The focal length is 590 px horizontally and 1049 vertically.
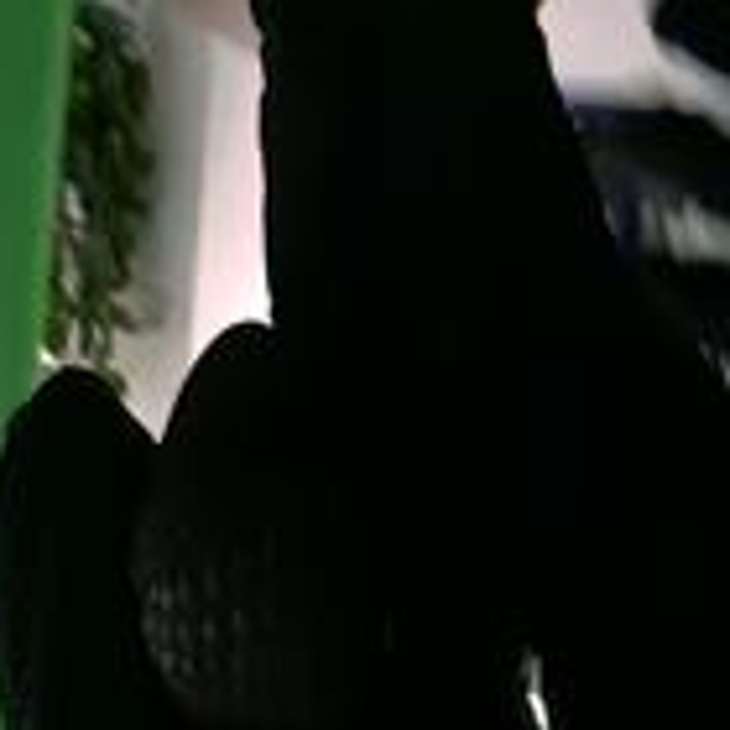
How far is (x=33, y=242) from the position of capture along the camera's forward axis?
3.970 ft

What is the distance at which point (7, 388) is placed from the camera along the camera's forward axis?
3.876ft

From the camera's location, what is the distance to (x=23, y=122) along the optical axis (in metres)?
1.177

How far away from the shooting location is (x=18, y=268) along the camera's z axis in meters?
1.185

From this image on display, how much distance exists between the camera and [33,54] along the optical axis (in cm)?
118.8

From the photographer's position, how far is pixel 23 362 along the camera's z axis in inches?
47.47

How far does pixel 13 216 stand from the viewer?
116.8 centimetres
